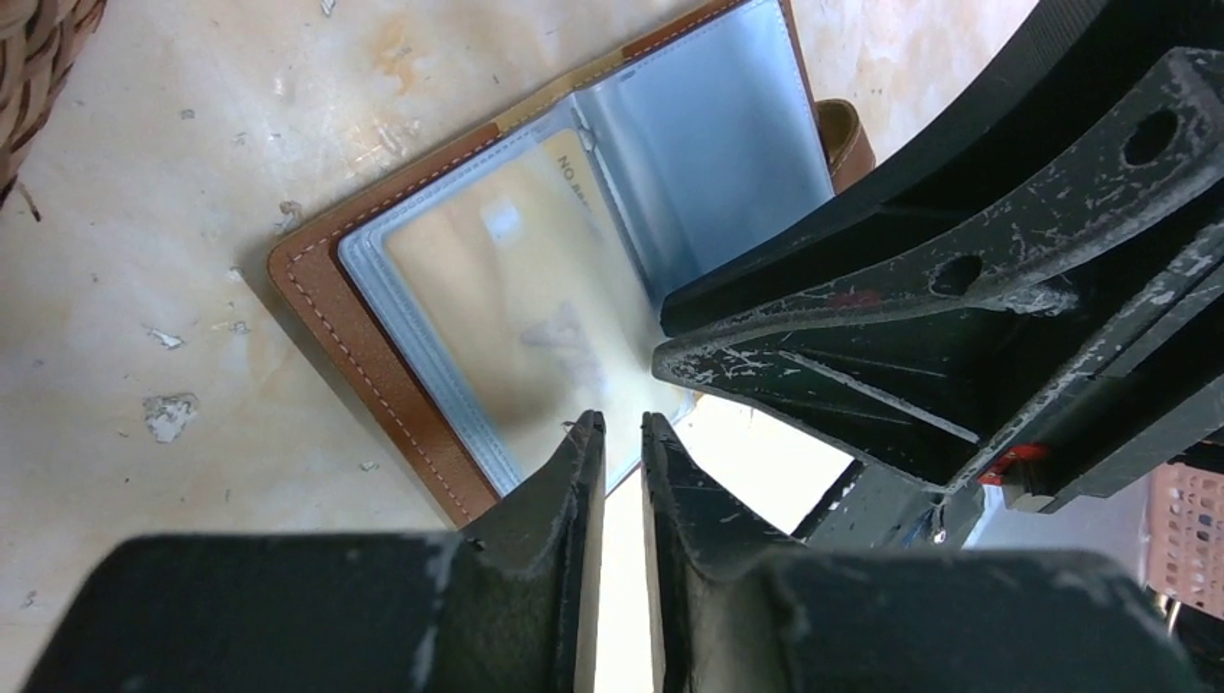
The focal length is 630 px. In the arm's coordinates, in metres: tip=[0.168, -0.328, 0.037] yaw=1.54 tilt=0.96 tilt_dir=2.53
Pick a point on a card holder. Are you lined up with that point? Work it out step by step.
Card holder: pixel (478, 280)
Spot straight below the gripper: (561, 408)
Error right in the image ≈ -0.028 m
Error up in the image ≈ 0.034 m
Image right, in the arm's axes = (cos(yaw), sin(yaw)) = (cos(1.54), sin(1.54)) = (0.031, 1.000)
Image up, in the arm's axes = (-sin(yaw), cos(yaw)) = (-1.000, 0.031)
Move = error right × image right + error up × image up = -0.028 × (0.031, 1.000) + 0.034 × (-1.000, 0.031) = (-0.035, -0.027) m
New position = tip + move = (0.168, -0.328) + (-0.035, -0.027) = (0.133, -0.355) m
Distance to move = √((-0.035)² + (-0.027)²) = 0.044 m
Lined up (within 0.02 m)? 0.044 ≥ 0.02, so no
